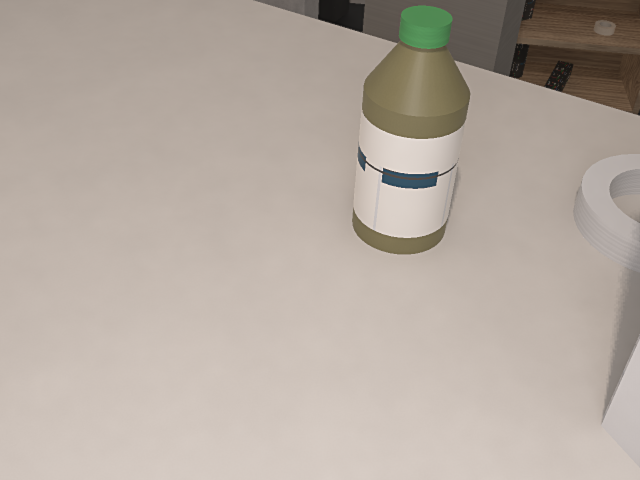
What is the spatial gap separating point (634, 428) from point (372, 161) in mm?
217

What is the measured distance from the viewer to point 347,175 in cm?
60.1

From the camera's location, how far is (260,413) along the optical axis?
42.8 cm

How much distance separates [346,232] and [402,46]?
5.56 inches

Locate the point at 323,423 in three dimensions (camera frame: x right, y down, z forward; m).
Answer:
(0.002, 0.099, 0.425)

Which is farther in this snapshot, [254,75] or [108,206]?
[254,75]

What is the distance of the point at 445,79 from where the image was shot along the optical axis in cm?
46.4

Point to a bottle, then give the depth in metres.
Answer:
(410, 138), 0.474 metres

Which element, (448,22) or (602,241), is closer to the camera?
(448,22)

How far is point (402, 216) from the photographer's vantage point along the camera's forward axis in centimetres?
51.2

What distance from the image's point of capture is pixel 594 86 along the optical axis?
229.4 centimetres

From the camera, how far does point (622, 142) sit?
2.143 ft

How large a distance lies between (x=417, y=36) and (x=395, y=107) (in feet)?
0.140

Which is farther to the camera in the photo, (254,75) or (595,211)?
(254,75)

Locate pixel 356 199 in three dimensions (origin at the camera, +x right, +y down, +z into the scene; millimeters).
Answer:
(25, -28, 535)

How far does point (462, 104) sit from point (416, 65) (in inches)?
1.51

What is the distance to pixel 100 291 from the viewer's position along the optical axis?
0.495 meters

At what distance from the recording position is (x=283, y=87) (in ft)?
2.296
